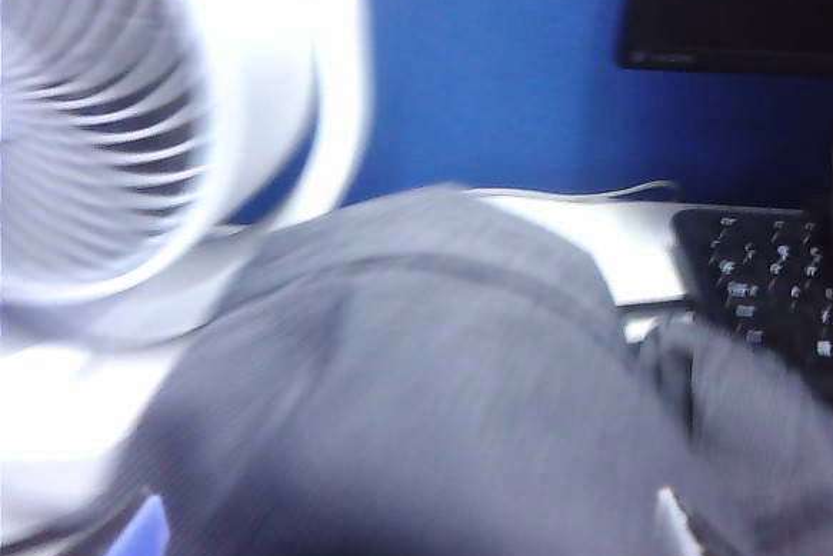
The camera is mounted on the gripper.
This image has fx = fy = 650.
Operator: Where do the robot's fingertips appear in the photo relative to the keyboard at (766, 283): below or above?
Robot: Below.
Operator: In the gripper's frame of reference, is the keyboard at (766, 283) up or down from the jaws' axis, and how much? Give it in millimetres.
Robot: down: 116
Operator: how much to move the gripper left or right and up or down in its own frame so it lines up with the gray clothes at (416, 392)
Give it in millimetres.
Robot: left: 3 / down: 23
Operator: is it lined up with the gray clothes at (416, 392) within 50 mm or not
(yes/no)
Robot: Yes.
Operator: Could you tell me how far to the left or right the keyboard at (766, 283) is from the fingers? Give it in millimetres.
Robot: right: 168
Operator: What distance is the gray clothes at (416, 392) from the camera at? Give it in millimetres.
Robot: 146
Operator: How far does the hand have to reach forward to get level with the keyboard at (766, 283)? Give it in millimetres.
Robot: 234
